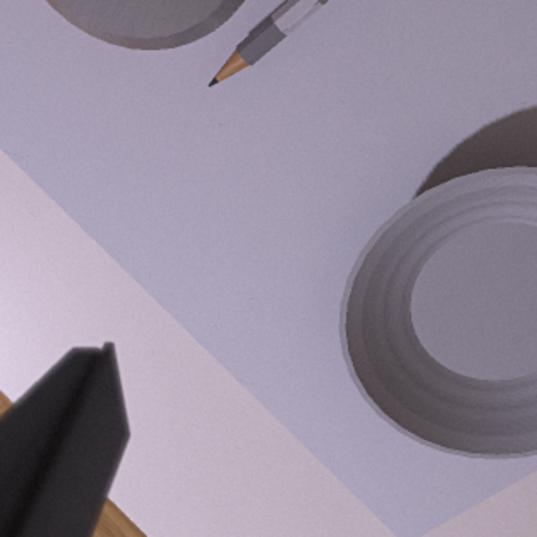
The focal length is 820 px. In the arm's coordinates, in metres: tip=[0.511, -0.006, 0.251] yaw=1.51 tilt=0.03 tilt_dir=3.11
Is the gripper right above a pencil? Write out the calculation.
Pencil: at (283, 22)
Where the gripper would land: (362, 18)
Error right in the image ~ -0.032 m
Error up in the image ~ 0.001 m
Image right, in the arm's axes = (cos(yaw), sin(yaw)) = (cos(1.51), sin(1.51)) = (0.061, 0.998)
Image up, in the arm's axes = (-sin(yaw), cos(yaw)) = (-0.998, 0.061)
Move = error right * image right + error up * image up = -0.032 * (0.061, 0.998) + 0.001 * (-0.998, 0.061) = (-0.003, -0.032) m
Target = tip + move = (0.511, -0.006) + (-0.003, -0.032) = (0.508, -0.038) m
Distance to move = sqrt((-0.003)**2 + (-0.032)**2) = 0.032 m
Lined up (within 0.02 m)? 0.032 >= 0.02, so no
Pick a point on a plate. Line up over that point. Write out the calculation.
Plate: at (504, 310)
Where the gripper would land: (362, 18)
Error right in the image ~ 0.065 m
Error up in the image ~ -0.133 m
Image right, in the arm's axes = (cos(yaw), sin(yaw)) = (cos(1.51), sin(1.51)) = (0.061, 0.998)
Image up, in the arm's axes = (-sin(yaw), cos(yaw)) = (-0.998, 0.061)
Move = error right * image right + error up * image up = 0.065 * (0.061, 0.998) + (-0.133) * (-0.998, 0.061) = (0.137, 0.057) m
Target = tip + move = (0.511, -0.006) + (0.137, 0.057) = (0.648, 0.051) m
Distance to move = sqrt(0.137**2 + 0.057**2) = 0.148 m
Lined up before the move (within 0.02 m)? 0.148 >= 0.02, so no
